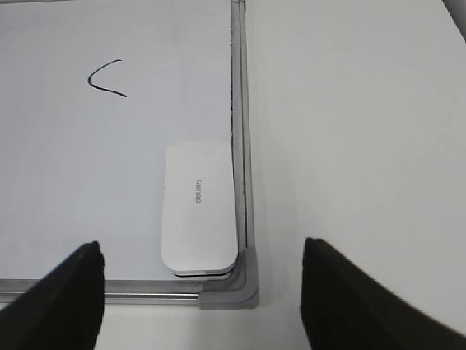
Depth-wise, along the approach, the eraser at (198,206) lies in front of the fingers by 8 in.
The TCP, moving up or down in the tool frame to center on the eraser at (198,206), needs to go 4 in down.
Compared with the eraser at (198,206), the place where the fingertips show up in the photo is lower.
